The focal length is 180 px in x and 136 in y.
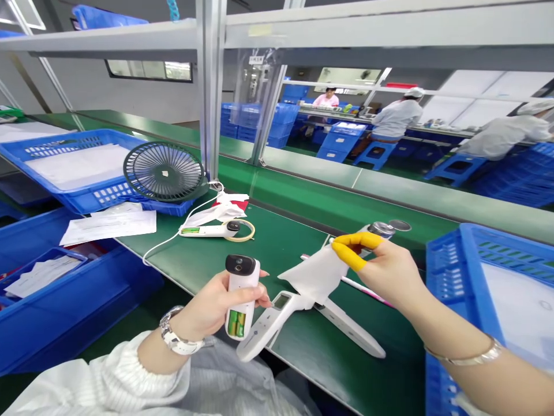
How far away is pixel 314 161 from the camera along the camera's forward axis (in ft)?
3.627

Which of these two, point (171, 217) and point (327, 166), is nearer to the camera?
point (171, 217)

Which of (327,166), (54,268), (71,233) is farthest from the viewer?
(327,166)

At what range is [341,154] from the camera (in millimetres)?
3058

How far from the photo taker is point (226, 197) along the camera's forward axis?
1.818 feet

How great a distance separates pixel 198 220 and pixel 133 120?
4143mm

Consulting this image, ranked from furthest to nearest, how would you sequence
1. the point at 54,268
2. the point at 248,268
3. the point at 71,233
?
the point at 54,268 > the point at 71,233 > the point at 248,268

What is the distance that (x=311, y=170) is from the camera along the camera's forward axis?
38.12 inches

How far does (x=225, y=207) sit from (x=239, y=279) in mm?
305

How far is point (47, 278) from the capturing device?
0.501 metres

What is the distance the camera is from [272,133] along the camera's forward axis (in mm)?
2656

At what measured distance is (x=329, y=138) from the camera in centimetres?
293.4

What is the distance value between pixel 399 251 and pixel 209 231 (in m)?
0.334

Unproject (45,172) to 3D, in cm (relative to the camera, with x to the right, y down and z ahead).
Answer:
(-79.2, -16.6, 44.5)

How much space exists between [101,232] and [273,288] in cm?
43.7

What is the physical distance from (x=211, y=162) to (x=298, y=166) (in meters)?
0.548

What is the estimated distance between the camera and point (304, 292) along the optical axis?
33.6 centimetres

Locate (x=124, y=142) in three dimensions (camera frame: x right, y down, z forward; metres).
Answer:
(-0.706, -0.414, 0.700)

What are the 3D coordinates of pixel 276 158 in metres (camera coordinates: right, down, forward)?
(-0.012, -0.362, 1.030)

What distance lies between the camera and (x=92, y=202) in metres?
0.376

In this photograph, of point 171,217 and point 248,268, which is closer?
point 248,268

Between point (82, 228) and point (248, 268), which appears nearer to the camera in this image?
point (248, 268)

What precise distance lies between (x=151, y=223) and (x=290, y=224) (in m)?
0.375
